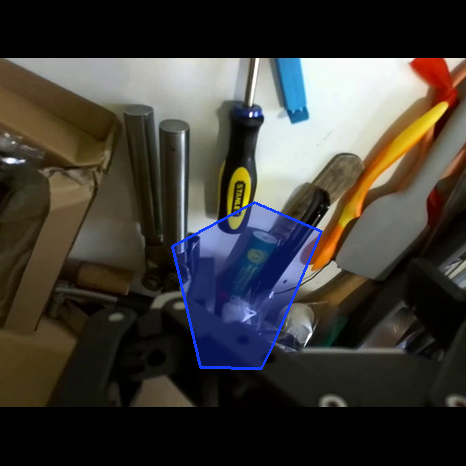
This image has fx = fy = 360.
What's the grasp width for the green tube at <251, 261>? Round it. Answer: 2 cm
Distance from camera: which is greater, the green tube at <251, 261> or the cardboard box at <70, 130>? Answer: the green tube
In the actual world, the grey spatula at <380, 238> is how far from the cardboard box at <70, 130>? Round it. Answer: 24 cm
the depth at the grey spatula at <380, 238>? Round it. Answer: 29 cm
